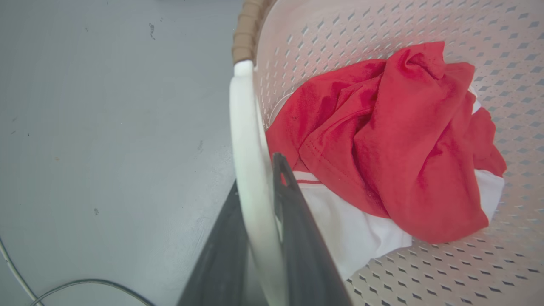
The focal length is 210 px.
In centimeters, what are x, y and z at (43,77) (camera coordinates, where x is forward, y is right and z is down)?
(46.1, -54.1, -16.5)

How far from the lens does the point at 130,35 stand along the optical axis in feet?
1.61

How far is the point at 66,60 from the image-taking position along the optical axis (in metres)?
0.47

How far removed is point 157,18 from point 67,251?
1.818ft

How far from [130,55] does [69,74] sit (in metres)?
0.15

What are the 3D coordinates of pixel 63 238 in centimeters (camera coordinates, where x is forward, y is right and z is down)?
(39.6, -42.0, 18.6)

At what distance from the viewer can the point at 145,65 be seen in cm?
48.2

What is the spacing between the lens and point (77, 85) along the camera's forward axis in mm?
464

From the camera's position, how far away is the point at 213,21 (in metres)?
0.51

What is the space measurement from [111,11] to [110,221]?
0.50 meters

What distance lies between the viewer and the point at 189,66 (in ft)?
1.60

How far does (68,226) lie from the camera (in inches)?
15.69

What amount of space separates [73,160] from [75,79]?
19.6 centimetres

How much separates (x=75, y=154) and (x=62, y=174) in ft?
0.15

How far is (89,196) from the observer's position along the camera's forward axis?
40.5 centimetres

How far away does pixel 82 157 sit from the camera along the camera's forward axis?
0.42 meters

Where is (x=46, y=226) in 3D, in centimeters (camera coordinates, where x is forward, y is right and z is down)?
(39.6, -45.7, 16.3)

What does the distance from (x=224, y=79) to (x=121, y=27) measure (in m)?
0.29
